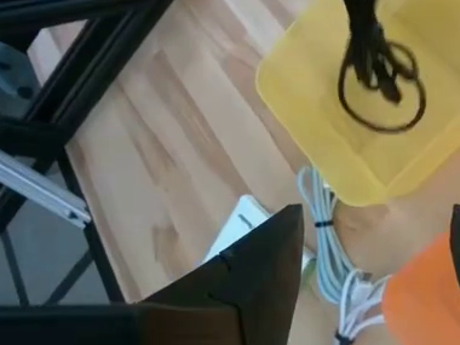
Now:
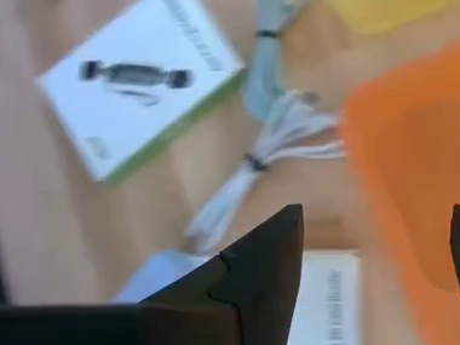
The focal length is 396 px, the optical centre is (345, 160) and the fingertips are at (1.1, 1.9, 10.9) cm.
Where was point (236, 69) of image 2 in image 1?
[306, 264]
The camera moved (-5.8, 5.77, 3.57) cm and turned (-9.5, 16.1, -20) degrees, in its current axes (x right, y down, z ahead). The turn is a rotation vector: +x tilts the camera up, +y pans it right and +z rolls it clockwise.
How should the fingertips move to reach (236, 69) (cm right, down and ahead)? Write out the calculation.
Same point in image 1: (306, 264)
Lens distortion: small
Without the rotation = (306, 264) rotated by (9.5, -16.1, 20) degrees = (167, 162)
Disparity in y = 162 - 69 = 93 px
Pixels from centre = 162 - 160 = 2 px
Depth = (focal length · move down - pixels from centre · move ahead) / disparity = (396 · 5.77 - 2 · 3.57) / 93 = (2284.92 - 7.14) / 93 = 2277.78 / 93 = 24.5 cm
Right of the camera = (x - centre x) · depth / focal length = (236 - 345) · 24.5 / 396 = -6.7 cm
Down from the camera = (y - centre y) · depth / focal length = (69 - 160) · 24.5 / 396 = -5.6 cm
Offset = (right, down, depth) - fingertips = (-6.7, -5.6, 24.5) - (1.1, 1.9, 10.9) = (-7.8, -7.5, 13.6) cm
Between the fingers? no
